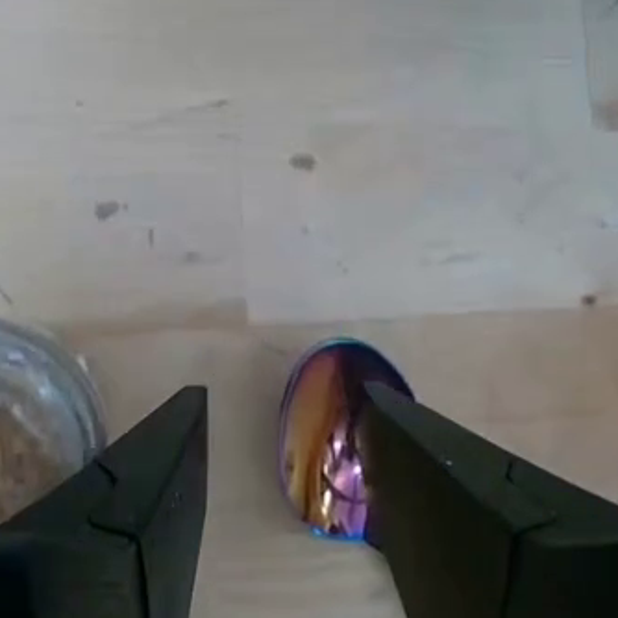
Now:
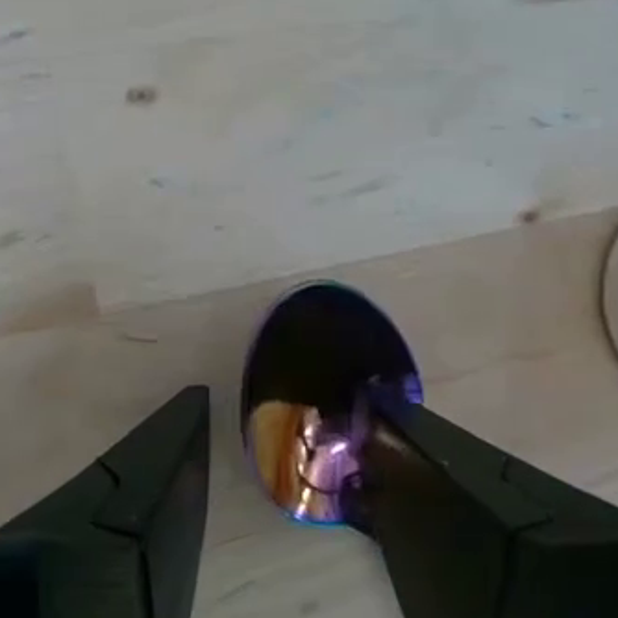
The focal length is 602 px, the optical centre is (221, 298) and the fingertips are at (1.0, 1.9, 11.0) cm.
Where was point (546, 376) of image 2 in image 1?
[586, 433]
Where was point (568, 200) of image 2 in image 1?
out of view
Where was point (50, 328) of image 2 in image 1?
[211, 329]
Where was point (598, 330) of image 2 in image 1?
out of view
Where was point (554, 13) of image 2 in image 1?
out of view
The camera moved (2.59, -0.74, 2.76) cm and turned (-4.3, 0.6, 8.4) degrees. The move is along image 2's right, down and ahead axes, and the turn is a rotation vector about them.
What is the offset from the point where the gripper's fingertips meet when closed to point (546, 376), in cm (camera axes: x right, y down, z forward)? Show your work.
In image 1: (586, 433)
Lens distortion: small
Without the rotation = (586, 433) rotated by (4.3, -0.6, -8.4) degrees = (586, 333)
Shift in y = 333 − 376 = -43 px
Pixels from centre = 333 − 298 = 35 px
Depth = (focal length × move down − pixels from centre × move ahead) / shift = (602 × (-0.74) − 35 × 2.76) / (-43) = (-445.48 − 96.6) / (-43) = -542.08 / (-43) = 12.6 cm
Right of the camera = (x − centre x) × depth / focal length = (546 − 221) × 12.6 / 602 = 6.8 cm
Down from the camera = (y − centre y) × depth / focal length = (376 − 298) × 12.6 / 602 = 1.6 cm
From the fingertips = (right, down, depth) − fingertips = (6.8, 1.6, 12.6) − (1.0, 1.9, 11.0) = (5.8, -0.3, 1.6) cm
Would closing now pinch that exact spot? no
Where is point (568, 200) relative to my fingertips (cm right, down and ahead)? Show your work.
In image 1: out of view, so can't triangulate
Depth by eye ≈ 12.8 cm
Right of the camera = (x − centre x) × depth / focal length = (568 − 221) × 12.8 / 602 = 7.4 cm
Down from the camera = (y − centre y) × depth / focal length = (200 − 298) × 12.8 / 602 = -2.1 cm
From the fingertips = (right, down, depth) − fingertips = (7.4, -2.1, 12.8) − (1.0, 1.9, 11.0) = (6.4, -4.0, 1.8) cm
Would closing now pinch that exact spot? no
